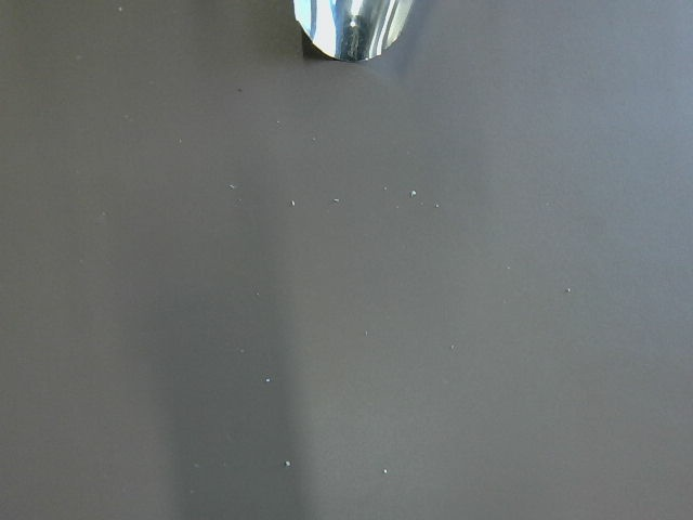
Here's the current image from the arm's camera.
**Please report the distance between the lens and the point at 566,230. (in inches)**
The depth of the point at 566,230 is 13.1 in.

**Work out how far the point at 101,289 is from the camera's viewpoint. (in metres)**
In this image, the depth of the point at 101,289 is roughly 0.341 m.

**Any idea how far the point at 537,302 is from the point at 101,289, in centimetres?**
The real-world distance between the point at 537,302 and the point at 101,289 is approximately 29.5 cm.

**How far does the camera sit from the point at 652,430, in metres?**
In this image, the depth of the point at 652,430 is roughly 0.336 m.

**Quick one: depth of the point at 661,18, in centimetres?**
In this image, the depth of the point at 661,18 is roughly 32.9 cm.

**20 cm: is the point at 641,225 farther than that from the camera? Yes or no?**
yes

